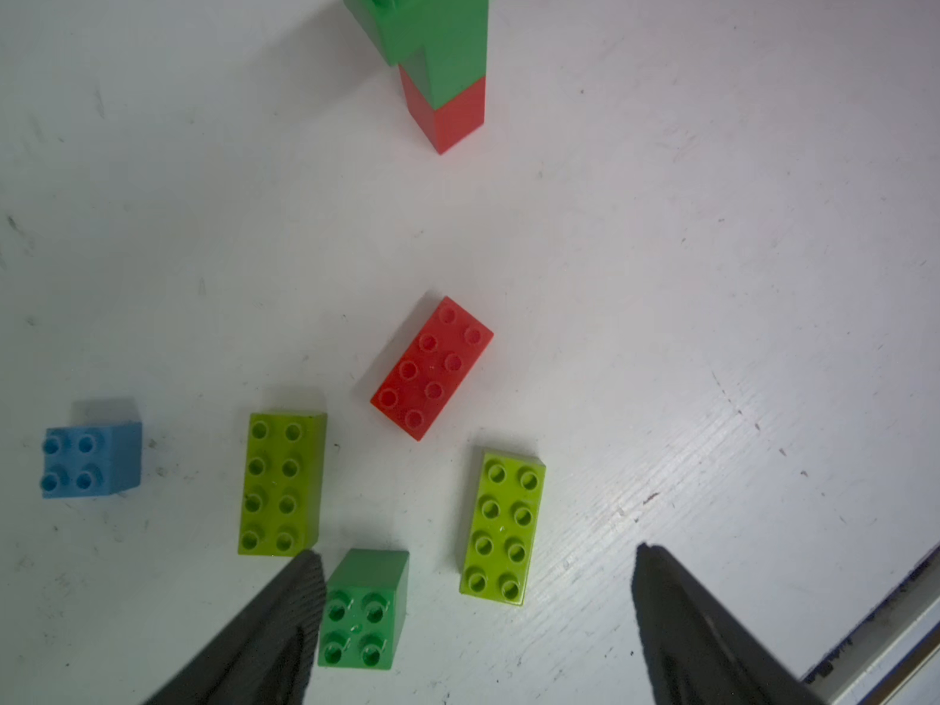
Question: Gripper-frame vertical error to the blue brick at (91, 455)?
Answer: The up/down move of the end effector in its own frame that lines it up with the blue brick at (91, 455) is 4.5 centimetres down.

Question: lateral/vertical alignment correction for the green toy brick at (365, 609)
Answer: Go 5.0 centimetres left and 8.2 centimetres down.

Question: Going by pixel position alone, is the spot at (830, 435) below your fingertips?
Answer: No.

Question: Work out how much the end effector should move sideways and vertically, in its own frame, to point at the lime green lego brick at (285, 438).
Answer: Aligning the claw with the lime green lego brick at (285, 438) in the end effector's frame takes 9.5 centimetres left and 3.7 centimetres down.

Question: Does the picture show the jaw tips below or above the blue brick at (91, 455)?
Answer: In the picture, the jaw tips are below the blue brick at (91, 455).

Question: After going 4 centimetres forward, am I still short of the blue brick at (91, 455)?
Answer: Yes.

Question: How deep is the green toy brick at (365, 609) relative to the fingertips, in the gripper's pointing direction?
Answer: Around 4.1 centimetres to go.

